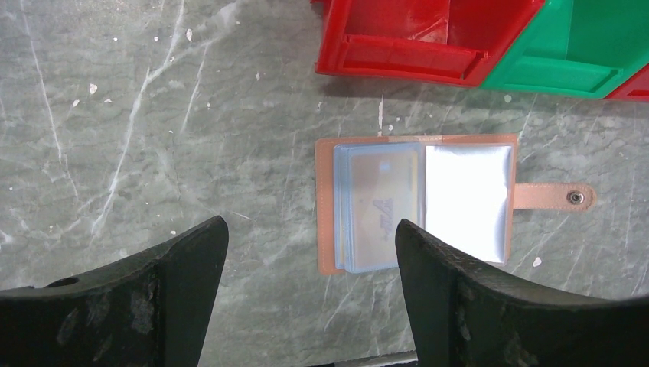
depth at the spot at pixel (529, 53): 27.7 centimeters.
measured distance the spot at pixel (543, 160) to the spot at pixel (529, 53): 9.6 centimeters.
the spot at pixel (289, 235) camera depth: 24.8 centimeters.
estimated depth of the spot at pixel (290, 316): 25.7 centimeters.
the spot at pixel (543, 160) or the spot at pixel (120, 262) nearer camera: The spot at pixel (120, 262).
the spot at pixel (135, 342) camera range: 7.7 centimeters.
